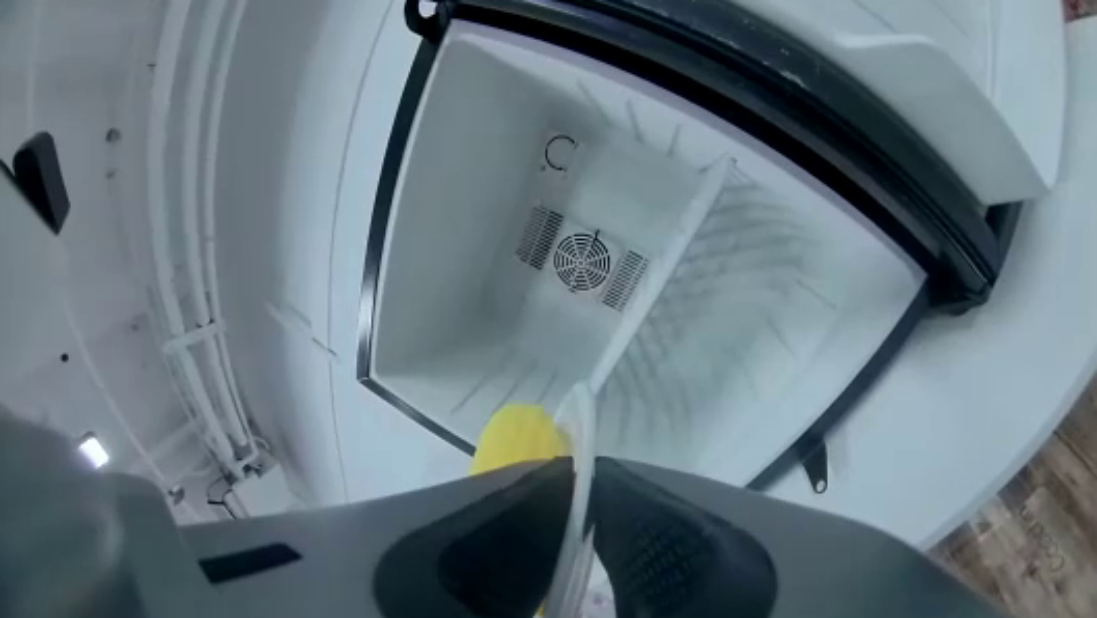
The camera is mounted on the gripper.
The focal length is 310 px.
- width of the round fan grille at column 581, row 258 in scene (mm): 81
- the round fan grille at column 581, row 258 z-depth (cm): 43
